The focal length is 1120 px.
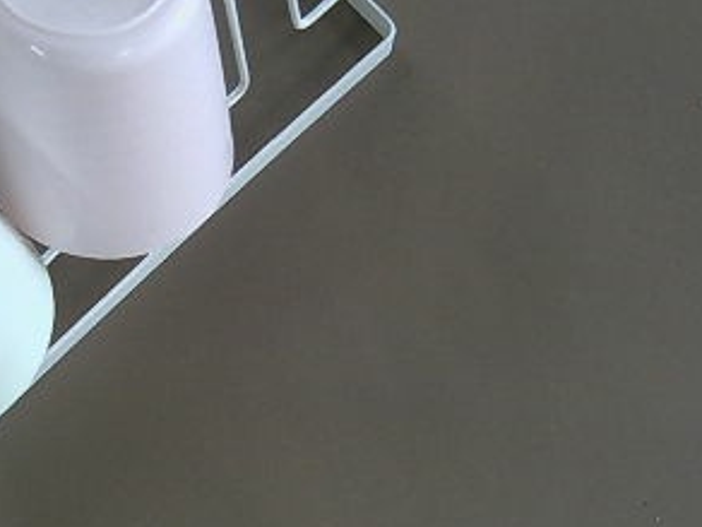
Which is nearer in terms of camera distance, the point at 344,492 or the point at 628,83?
the point at 344,492

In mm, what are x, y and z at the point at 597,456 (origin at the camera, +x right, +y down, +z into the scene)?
(90, 71, 409)

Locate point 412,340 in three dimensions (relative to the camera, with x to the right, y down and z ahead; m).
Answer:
(0.023, 0.029, 0.415)

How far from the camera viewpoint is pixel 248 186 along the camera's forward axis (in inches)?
16.73

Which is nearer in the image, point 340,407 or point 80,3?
point 80,3

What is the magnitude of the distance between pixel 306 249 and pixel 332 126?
49mm

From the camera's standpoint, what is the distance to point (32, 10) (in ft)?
0.85

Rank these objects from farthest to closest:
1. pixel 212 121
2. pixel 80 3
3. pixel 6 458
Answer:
pixel 6 458 > pixel 212 121 > pixel 80 3

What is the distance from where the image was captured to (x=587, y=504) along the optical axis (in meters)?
0.41

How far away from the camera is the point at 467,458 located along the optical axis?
1.331 feet

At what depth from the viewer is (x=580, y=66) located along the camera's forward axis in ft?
1.47

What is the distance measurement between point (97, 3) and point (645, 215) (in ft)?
0.80

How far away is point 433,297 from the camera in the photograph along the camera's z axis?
42.0 centimetres

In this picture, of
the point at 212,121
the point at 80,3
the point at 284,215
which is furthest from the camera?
the point at 284,215

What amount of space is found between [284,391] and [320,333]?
25 millimetres

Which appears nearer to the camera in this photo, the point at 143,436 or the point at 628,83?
the point at 143,436

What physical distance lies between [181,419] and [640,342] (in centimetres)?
17.3

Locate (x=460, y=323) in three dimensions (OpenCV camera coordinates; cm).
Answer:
(4.1, 2.2, 41.8)

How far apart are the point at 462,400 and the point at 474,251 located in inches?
2.23

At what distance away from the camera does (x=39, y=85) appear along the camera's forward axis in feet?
0.88

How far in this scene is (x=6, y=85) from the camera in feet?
0.90

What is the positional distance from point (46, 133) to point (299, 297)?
0.15m

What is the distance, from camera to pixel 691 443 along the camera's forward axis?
1.356 ft
